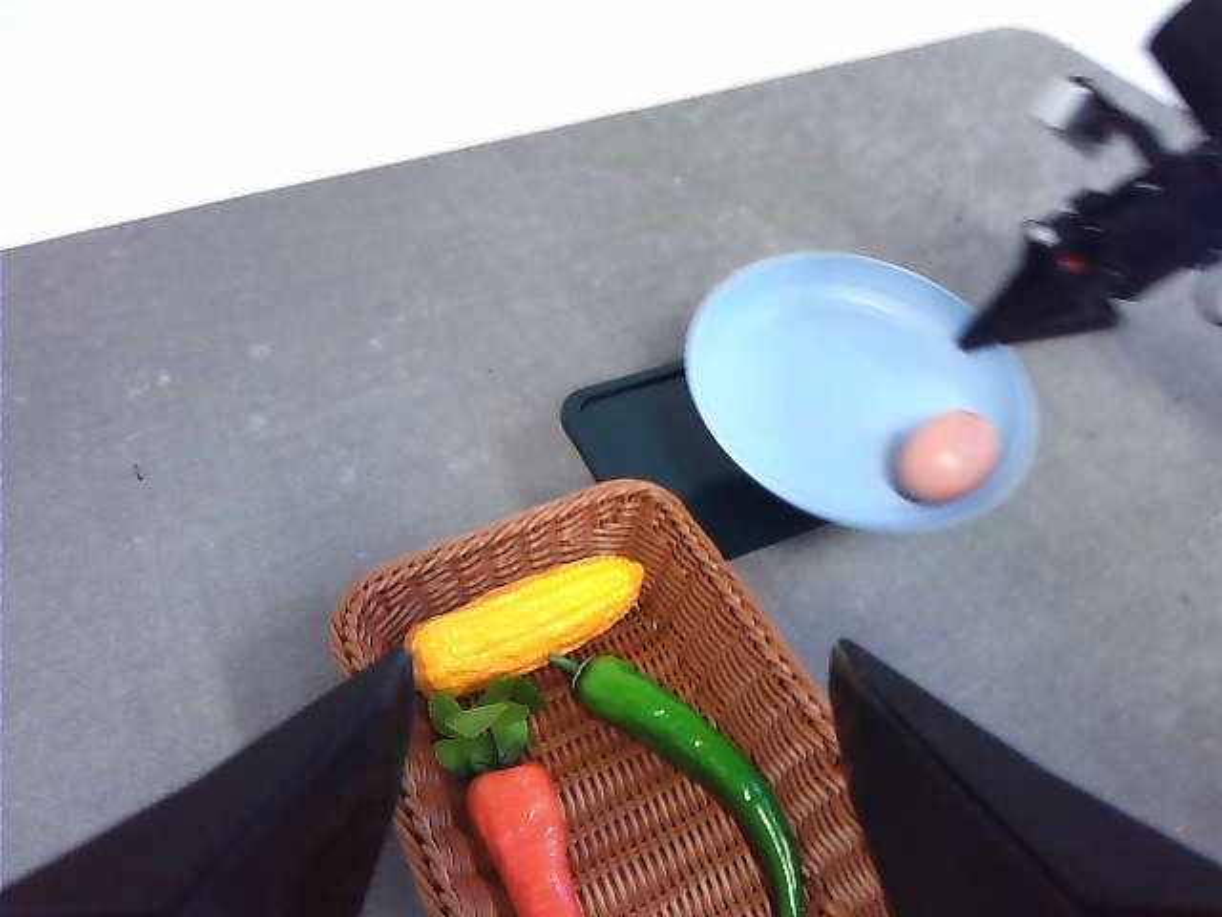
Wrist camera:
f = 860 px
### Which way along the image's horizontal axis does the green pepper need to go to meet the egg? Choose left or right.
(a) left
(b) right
b

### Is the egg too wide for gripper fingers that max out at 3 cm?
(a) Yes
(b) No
a

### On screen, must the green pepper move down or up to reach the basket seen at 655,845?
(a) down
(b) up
a

